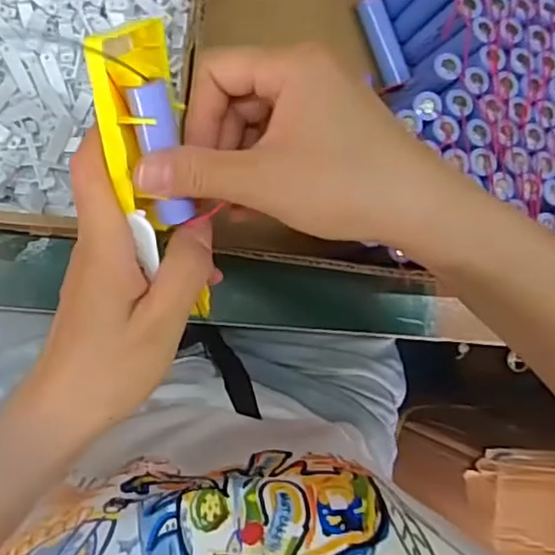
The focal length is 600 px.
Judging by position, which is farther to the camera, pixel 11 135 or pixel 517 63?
pixel 517 63

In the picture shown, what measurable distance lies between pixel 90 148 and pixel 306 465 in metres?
0.182

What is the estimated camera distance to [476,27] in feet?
1.339

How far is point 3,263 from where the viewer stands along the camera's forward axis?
15.22 inches

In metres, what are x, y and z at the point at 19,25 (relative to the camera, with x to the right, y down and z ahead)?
(-0.171, -0.167, 0.362)

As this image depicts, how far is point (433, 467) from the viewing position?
87.5 centimetres

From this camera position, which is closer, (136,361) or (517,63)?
(136,361)

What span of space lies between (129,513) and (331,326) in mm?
233

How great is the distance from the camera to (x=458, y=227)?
9.79 inches

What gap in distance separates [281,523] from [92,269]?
0.432ft

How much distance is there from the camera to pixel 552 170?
424 millimetres

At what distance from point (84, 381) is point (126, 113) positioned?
0.120m

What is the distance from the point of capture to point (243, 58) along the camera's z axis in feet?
0.816

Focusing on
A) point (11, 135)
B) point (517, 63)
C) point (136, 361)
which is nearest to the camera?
point (136, 361)

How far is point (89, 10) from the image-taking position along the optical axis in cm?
37.4

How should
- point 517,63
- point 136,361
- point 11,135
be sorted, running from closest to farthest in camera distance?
point 136,361 < point 11,135 < point 517,63

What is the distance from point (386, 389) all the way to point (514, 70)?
335mm

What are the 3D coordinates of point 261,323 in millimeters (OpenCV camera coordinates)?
(-16, 32, 456)

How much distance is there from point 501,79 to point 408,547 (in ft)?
0.970

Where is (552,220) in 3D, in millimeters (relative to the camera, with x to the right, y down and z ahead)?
(168, -39, 424)

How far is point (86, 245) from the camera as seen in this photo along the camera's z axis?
0.258 metres

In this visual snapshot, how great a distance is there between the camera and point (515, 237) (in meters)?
0.262
